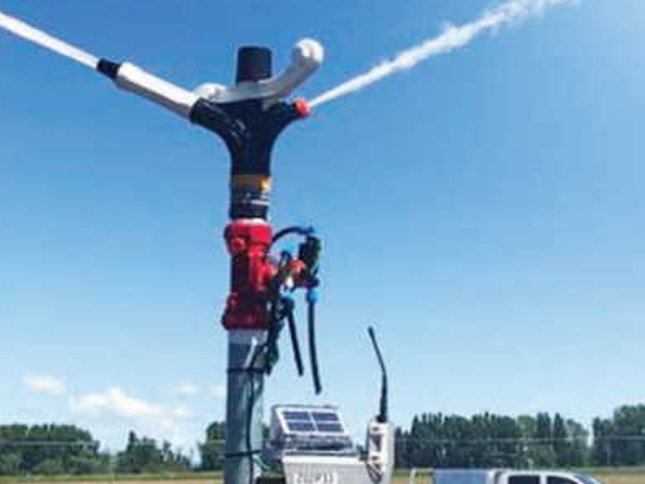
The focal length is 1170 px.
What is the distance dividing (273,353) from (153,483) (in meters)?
66.3

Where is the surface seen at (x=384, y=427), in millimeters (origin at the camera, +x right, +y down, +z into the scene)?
(353, 1057, 6662)

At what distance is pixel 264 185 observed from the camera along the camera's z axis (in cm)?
682

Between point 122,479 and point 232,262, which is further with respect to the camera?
point 122,479

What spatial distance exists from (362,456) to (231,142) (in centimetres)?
196

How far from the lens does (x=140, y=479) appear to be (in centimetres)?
7628

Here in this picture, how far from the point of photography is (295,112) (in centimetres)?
677

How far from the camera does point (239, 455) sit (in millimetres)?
6600

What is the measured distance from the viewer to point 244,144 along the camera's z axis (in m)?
6.79

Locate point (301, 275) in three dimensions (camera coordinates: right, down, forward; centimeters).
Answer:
(-12, 20, 679)

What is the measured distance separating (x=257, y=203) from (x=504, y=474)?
73.2 ft

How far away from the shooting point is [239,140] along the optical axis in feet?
22.3

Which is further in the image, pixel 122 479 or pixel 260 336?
pixel 122 479

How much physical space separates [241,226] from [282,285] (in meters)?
0.42

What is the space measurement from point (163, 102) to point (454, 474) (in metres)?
22.2

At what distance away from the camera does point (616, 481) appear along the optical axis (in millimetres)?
72643

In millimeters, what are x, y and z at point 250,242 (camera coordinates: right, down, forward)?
(-412, 5, 6732)

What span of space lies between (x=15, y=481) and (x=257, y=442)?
72925 millimetres

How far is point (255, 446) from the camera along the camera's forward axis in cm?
664

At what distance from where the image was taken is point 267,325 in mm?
6731

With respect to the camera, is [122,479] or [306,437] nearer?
[306,437]
